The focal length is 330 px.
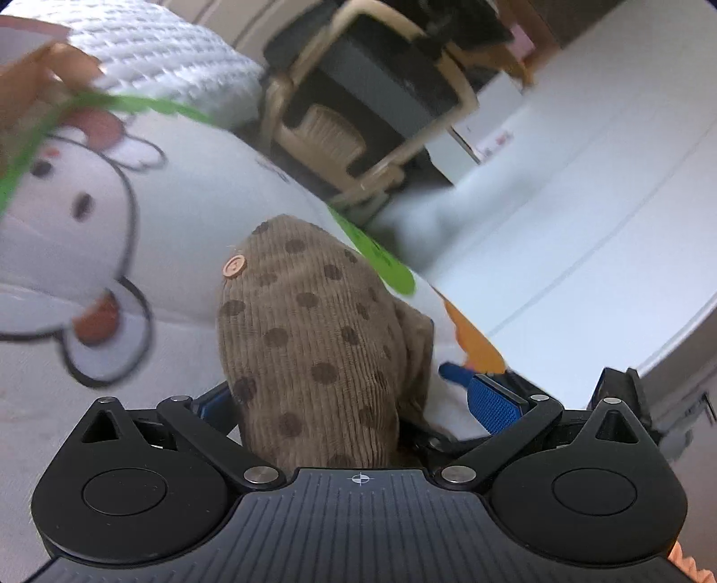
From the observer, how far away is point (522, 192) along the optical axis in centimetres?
114.3

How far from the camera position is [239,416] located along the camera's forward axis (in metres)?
0.115

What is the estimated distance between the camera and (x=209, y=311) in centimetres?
19.3

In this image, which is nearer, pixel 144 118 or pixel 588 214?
pixel 144 118

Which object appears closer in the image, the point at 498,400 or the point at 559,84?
the point at 498,400

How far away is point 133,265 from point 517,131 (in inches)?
62.65

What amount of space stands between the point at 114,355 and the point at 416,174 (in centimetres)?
183.0

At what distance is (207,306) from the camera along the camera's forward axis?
0.194 meters

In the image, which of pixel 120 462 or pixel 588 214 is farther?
pixel 588 214

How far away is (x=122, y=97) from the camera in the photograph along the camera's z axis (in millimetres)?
244

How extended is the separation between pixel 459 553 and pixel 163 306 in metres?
0.186

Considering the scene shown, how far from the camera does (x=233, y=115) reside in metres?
0.551

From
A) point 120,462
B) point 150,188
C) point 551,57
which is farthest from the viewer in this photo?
point 551,57

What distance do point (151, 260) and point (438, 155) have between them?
1409 mm

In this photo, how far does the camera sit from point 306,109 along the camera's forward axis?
851mm

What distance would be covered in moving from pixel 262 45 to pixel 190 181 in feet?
3.435

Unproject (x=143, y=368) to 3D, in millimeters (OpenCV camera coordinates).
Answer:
(-108, 36, 141)

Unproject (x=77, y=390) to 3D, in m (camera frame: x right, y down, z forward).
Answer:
(-0.127, 0.042, 0.107)

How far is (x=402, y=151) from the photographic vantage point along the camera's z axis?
37.40 inches

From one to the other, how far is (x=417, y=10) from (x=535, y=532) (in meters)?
1.060

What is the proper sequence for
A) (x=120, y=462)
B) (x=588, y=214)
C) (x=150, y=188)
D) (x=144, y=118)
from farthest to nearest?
(x=588, y=214)
(x=144, y=118)
(x=150, y=188)
(x=120, y=462)

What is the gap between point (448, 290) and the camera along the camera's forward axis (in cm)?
124.8

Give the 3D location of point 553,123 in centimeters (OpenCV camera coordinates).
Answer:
(81.7, -73.2, 112.9)
